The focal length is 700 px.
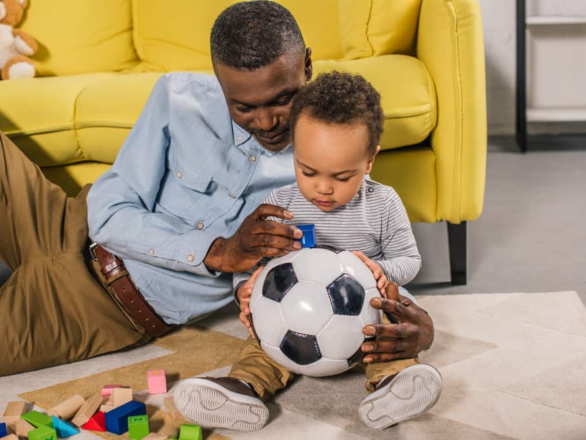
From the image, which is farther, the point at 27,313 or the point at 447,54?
the point at 447,54

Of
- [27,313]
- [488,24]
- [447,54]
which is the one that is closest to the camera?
[27,313]

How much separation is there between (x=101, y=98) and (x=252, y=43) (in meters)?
0.80

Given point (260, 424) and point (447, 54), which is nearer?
point (260, 424)

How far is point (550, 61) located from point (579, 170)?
0.74m

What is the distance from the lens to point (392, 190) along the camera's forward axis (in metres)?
1.43

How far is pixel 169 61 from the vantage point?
2.55 metres

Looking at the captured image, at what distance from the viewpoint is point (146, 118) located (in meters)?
1.56

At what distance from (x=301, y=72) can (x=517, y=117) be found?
224cm

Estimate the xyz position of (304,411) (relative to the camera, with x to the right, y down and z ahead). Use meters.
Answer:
(0.02, 0.36, 1.33)

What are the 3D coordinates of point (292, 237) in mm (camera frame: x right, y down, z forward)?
(-1, 33, 1297)

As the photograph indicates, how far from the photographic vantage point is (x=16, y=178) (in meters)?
1.60

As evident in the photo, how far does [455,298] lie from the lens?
6.07 ft

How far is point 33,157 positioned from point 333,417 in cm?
119

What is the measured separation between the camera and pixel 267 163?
1.53 metres

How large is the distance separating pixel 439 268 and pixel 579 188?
3.24 ft

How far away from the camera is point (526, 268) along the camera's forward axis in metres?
2.04

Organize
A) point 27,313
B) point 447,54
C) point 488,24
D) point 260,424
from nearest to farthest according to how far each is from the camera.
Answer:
1. point 260,424
2. point 27,313
3. point 447,54
4. point 488,24

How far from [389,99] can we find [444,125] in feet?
0.55

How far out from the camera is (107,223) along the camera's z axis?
4.90 ft

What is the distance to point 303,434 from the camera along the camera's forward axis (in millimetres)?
1259

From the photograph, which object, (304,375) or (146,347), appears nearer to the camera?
(304,375)

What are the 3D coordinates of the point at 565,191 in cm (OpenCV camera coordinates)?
(106, -11, 273)
